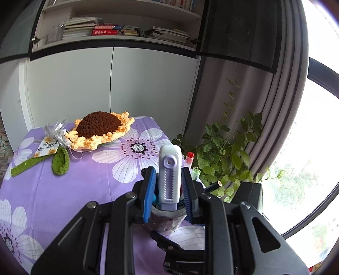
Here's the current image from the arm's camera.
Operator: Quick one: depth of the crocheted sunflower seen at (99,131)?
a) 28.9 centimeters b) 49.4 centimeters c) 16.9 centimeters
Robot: a) 28.9 centimeters
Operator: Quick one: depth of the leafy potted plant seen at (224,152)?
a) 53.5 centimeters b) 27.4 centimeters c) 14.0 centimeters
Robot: a) 53.5 centimeters
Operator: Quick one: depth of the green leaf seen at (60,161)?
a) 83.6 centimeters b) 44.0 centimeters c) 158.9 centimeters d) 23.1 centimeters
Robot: d) 23.1 centimeters
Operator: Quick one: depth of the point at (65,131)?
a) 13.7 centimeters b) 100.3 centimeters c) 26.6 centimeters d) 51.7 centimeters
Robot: c) 26.6 centimeters
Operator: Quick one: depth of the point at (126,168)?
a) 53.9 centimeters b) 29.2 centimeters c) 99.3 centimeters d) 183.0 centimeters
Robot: b) 29.2 centimeters
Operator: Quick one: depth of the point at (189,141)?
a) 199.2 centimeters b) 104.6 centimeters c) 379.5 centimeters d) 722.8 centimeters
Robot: b) 104.6 centimeters
